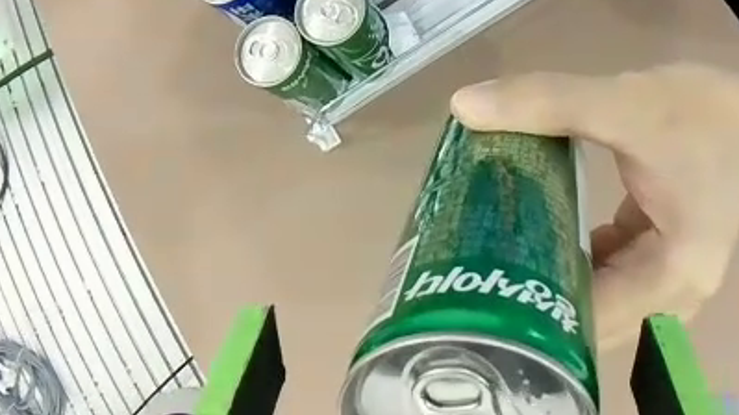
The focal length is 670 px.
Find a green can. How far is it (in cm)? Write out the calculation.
Pixel: (273, 58)
Edges: (267, 89), (306, 47)
Apparent span = √((306 − 267)² + (89 − 47)²) = 57 px
True span ≈ 4.1 cm
Distance from the camera = focal length × true span / apparent span = 670 × 4.1 / 57 = 48.2 cm
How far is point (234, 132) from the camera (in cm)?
60.7
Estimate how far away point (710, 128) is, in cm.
22.1
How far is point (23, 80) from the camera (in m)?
0.794
